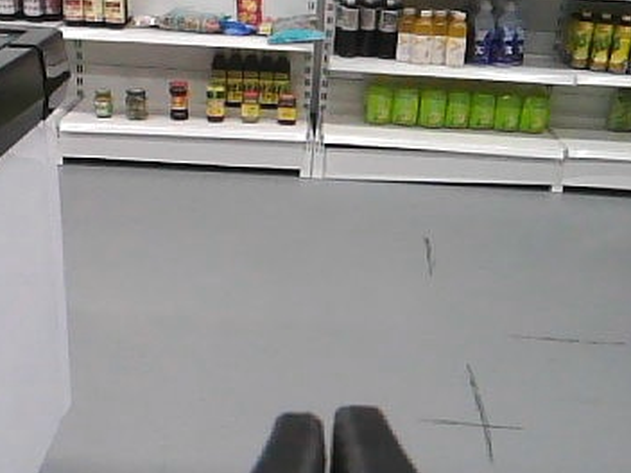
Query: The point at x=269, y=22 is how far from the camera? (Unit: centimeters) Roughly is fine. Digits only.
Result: 329
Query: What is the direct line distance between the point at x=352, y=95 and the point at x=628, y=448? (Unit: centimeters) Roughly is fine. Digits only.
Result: 204
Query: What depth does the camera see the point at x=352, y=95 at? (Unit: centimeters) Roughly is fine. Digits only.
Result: 347
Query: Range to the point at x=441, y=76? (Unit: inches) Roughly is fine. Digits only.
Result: 123
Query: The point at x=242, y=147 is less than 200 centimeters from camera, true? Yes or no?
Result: no
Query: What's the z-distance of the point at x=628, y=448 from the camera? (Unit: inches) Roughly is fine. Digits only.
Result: 68
